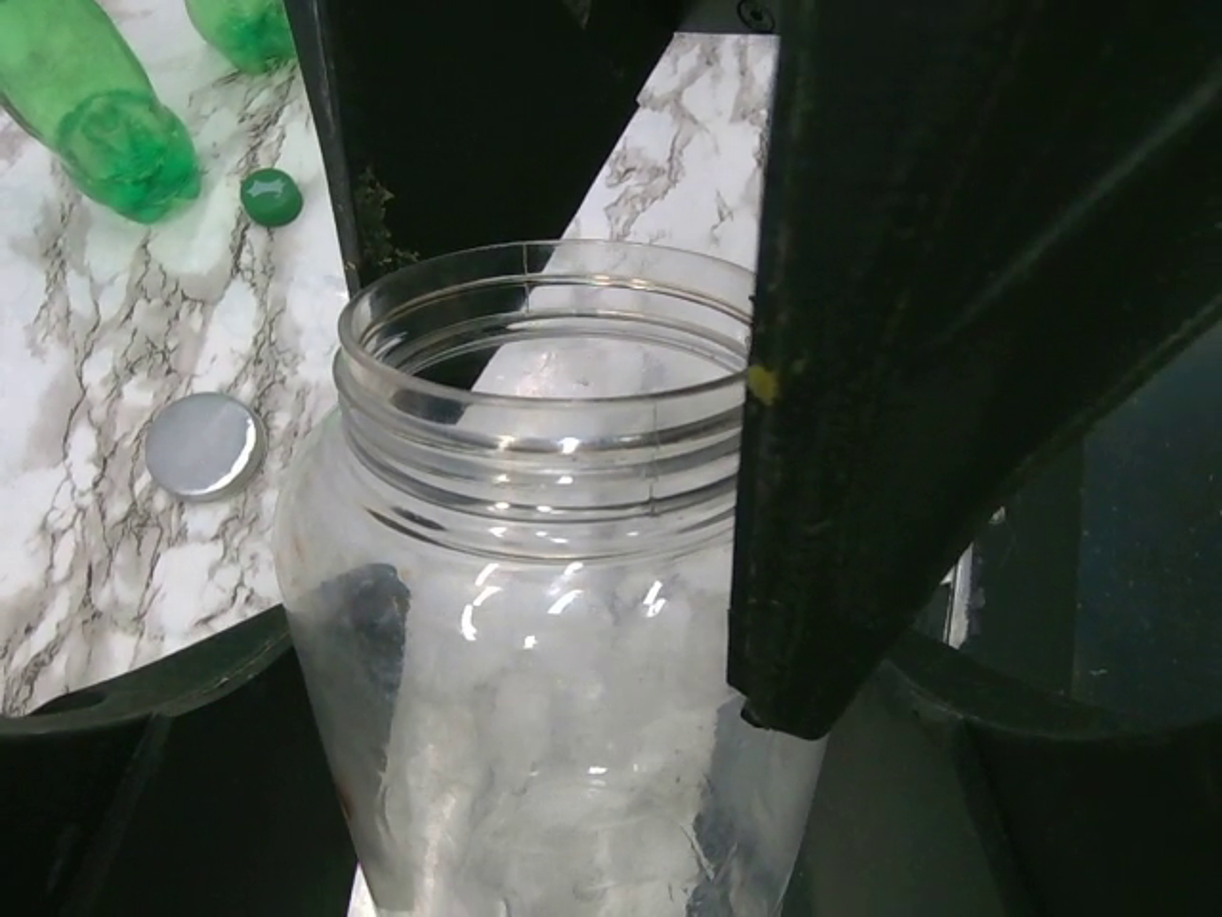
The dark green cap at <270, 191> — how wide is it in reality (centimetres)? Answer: roughly 3.1 centimetres
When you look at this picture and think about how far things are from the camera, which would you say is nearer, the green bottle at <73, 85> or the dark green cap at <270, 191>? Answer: the green bottle
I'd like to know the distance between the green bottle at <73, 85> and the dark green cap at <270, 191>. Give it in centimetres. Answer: roughly 9.2 centimetres
